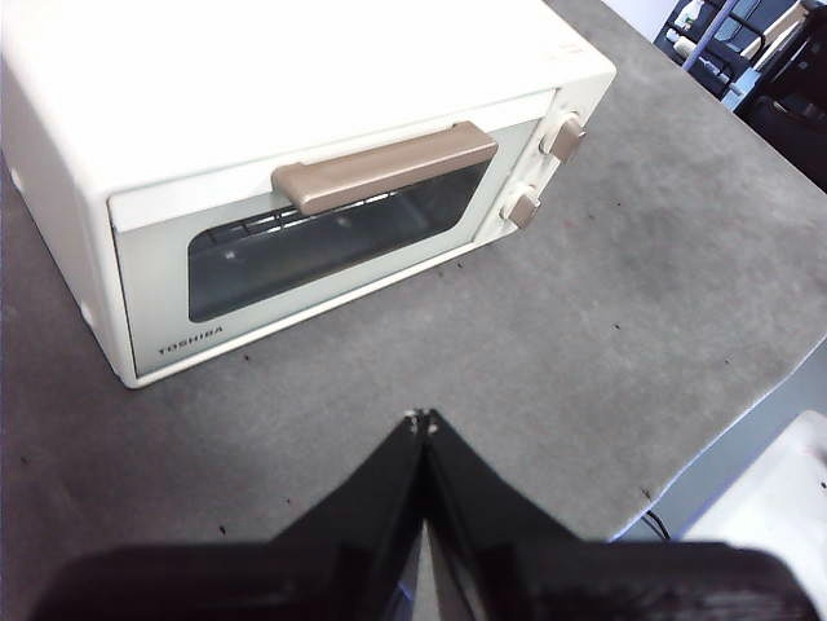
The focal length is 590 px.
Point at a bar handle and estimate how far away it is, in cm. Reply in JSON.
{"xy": [323, 186], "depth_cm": 28.0}
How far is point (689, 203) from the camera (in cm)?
72.3
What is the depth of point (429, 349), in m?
0.485
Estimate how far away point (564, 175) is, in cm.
68.1
